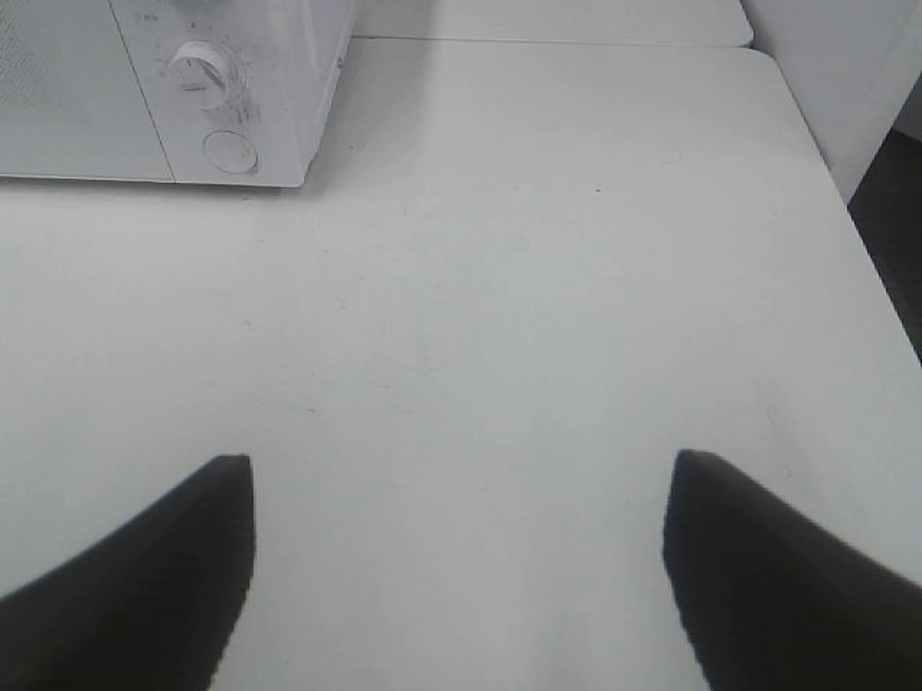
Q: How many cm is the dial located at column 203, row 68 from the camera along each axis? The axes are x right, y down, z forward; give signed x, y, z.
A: -15.3, -14.9, 43.3
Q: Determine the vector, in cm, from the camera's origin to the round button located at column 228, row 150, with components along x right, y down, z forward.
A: -16.0, -11.6, 49.7
